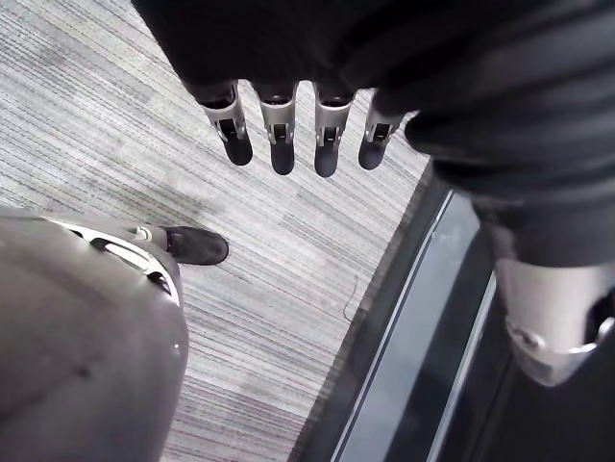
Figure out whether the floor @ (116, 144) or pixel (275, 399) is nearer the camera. The floor @ (116, 144) is closer to the camera.
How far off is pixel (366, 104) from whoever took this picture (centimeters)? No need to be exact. Depth: 64 centimeters.
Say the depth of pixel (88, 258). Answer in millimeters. It's 170 millimeters away.
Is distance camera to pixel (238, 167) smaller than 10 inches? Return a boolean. false
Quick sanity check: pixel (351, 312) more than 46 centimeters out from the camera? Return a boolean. true
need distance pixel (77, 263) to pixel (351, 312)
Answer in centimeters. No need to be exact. Looks like 54 centimeters.
